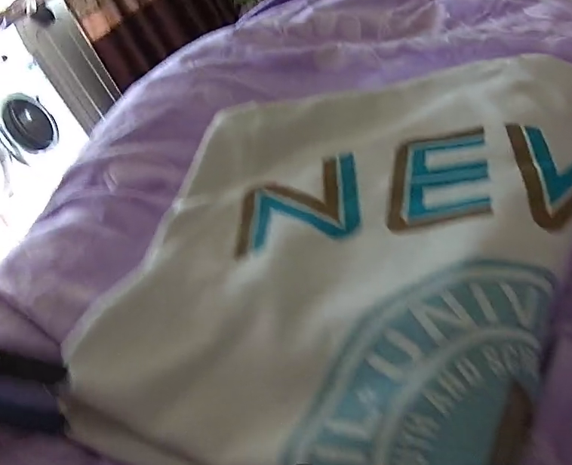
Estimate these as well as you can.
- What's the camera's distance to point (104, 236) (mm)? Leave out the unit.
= 420
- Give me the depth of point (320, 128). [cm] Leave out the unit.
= 36.0
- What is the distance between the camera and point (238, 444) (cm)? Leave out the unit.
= 21.8
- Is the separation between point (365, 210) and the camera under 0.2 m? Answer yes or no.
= no
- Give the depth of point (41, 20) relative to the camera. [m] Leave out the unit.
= 1.861
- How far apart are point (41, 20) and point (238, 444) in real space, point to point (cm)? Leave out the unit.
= 207.8
